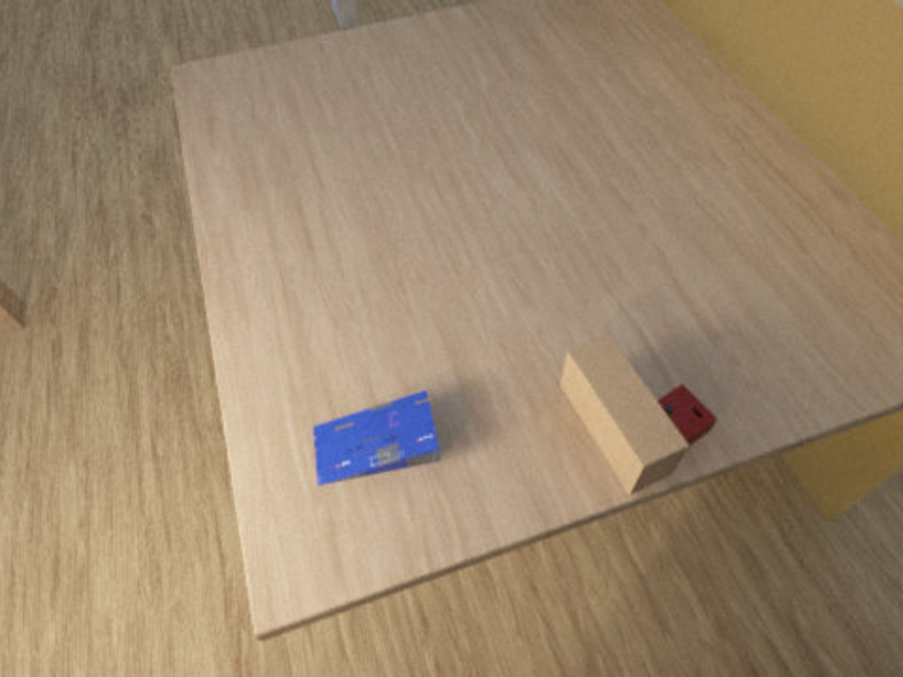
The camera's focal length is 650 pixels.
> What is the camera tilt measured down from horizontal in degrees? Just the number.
55
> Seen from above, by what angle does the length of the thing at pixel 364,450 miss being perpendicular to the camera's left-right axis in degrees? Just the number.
83
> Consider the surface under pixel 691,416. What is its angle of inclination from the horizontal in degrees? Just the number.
2
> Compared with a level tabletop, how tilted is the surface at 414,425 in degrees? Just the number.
14
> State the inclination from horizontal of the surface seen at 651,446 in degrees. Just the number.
0
